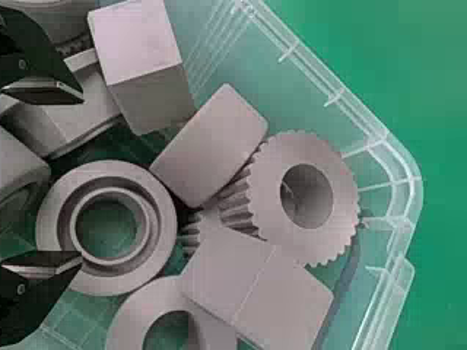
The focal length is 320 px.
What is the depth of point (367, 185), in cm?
26.9
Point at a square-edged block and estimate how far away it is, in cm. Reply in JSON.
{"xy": [140, 61], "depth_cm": 19.6}
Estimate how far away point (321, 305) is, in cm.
18.2
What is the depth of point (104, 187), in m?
0.244
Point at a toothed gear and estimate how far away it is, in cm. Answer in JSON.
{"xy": [295, 168], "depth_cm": 25.8}
